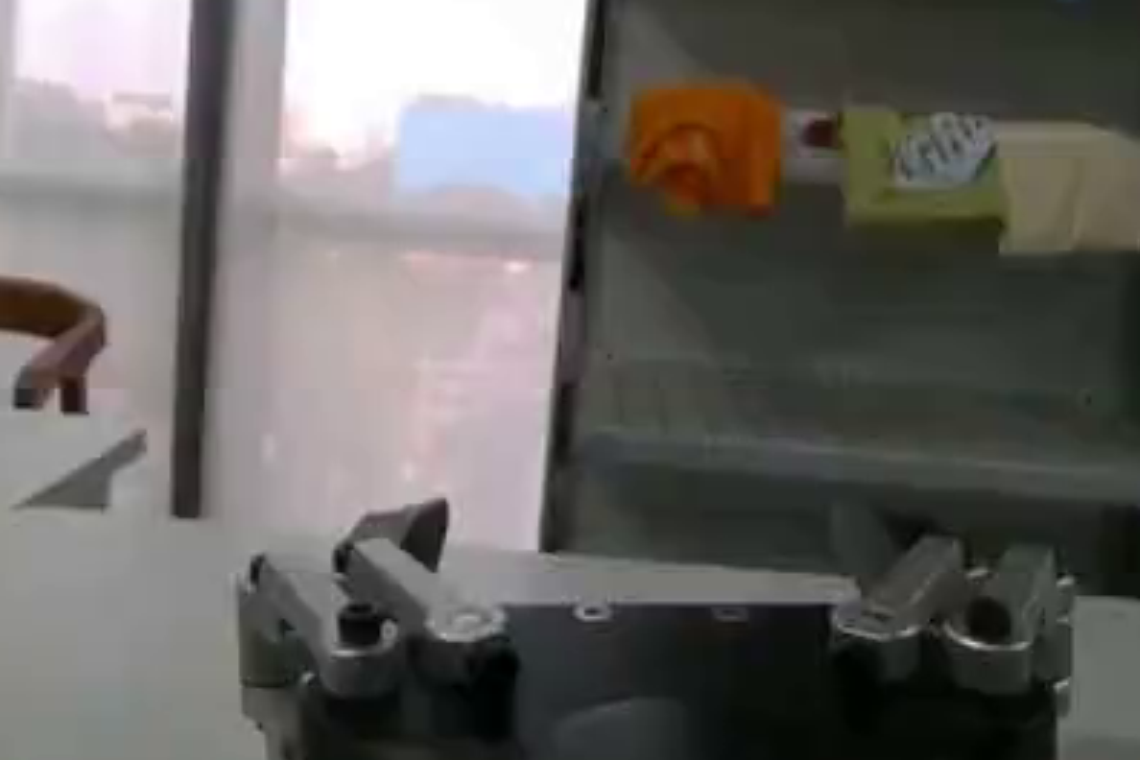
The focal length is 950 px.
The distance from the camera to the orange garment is 112.0cm.
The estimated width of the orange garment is 18.6cm.
